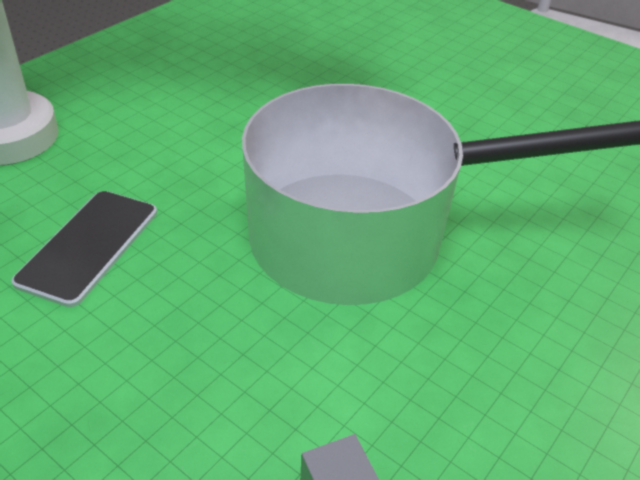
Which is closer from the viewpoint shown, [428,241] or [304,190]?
[428,241]

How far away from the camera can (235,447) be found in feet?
1.768

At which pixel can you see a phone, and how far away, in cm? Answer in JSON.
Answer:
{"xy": [84, 249], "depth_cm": 67.8}

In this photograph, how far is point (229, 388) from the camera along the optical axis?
0.578m

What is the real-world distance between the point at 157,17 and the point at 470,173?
21.60 inches

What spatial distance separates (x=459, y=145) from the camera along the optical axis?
25.37 inches

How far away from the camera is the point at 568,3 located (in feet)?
9.538

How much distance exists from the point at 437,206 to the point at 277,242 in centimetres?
14.4

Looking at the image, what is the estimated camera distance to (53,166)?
78.3cm

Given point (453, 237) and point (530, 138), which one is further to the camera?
point (453, 237)

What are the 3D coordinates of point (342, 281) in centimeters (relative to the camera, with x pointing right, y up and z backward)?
(2.0, -3.7, -62.8)

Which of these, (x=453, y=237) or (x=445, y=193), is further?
(x=453, y=237)

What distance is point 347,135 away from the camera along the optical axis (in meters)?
0.753

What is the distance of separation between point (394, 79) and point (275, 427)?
1.824 ft

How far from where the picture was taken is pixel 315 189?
76.6cm

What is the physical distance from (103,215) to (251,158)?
0.166m

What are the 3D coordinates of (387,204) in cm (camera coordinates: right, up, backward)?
(7.2, 3.8, -75.2)

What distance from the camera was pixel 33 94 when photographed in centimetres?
82.4
